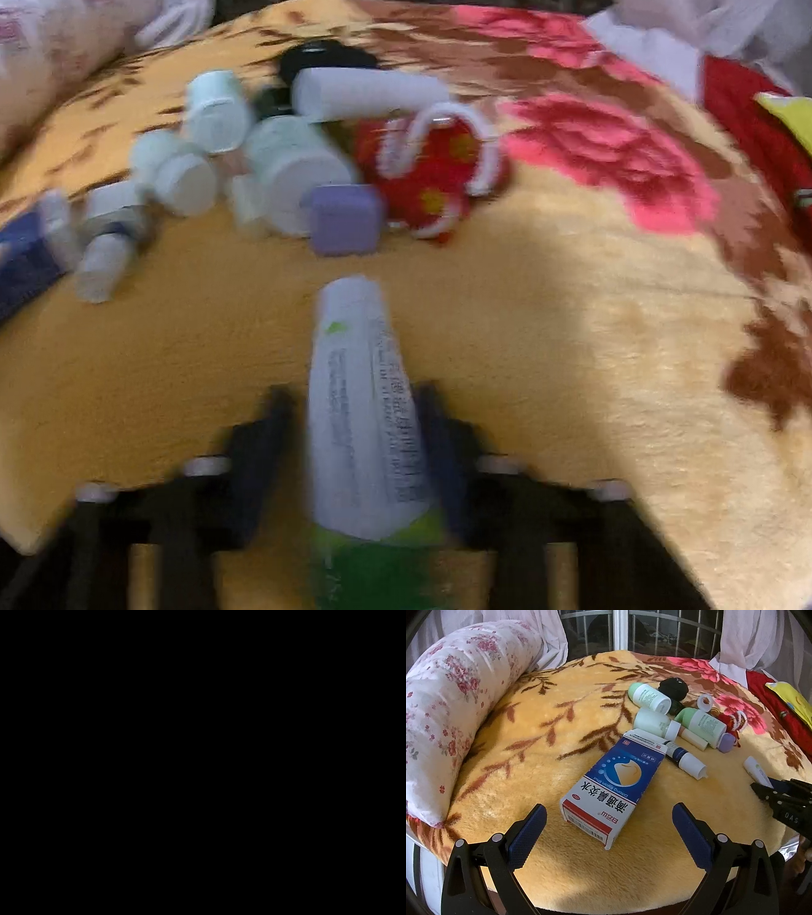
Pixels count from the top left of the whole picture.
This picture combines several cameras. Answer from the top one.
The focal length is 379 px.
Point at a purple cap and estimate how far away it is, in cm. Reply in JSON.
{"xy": [343, 220], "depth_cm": 16.7}
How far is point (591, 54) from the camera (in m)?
0.33
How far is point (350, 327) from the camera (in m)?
0.11
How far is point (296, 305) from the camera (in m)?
0.14
